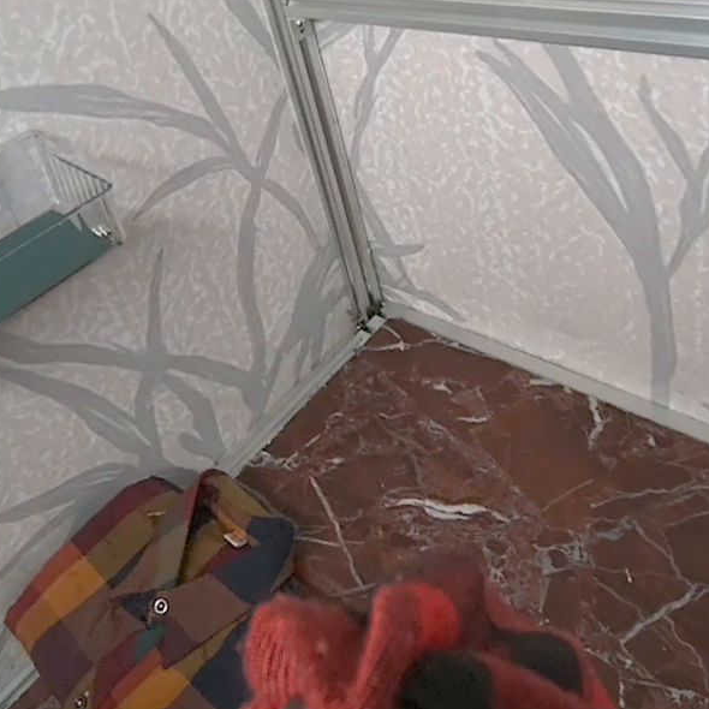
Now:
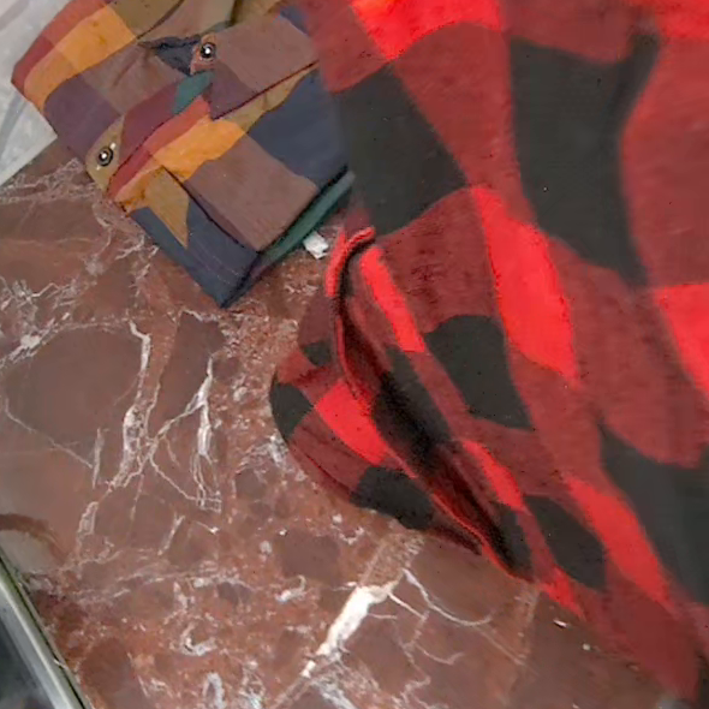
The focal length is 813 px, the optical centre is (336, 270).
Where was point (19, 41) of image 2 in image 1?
[13, 587]
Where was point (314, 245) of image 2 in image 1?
out of view
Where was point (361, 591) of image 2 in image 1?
out of view
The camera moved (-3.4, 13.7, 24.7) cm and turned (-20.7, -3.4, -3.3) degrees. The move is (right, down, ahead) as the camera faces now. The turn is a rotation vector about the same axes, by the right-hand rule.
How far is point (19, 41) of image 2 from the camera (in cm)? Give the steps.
Same point in image 1: (13, 587)
Lens distortion: small, but non-square pixels can throw off triangulation
Depth by eye ≈ 64.0 cm
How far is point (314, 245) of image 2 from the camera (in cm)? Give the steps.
Same point in image 1: out of view, so can't triangulate
Depth by eye ≈ 49.0 cm
